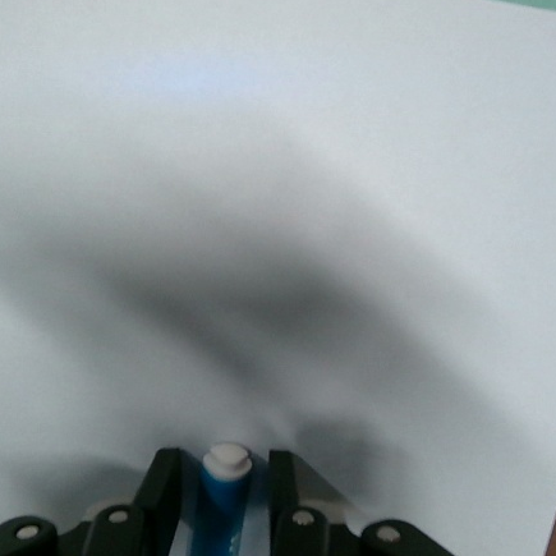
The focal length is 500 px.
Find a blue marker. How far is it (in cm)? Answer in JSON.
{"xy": [226, 463], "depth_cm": 14.9}
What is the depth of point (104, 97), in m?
0.14
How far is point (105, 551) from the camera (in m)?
0.10
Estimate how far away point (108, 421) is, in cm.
15.7
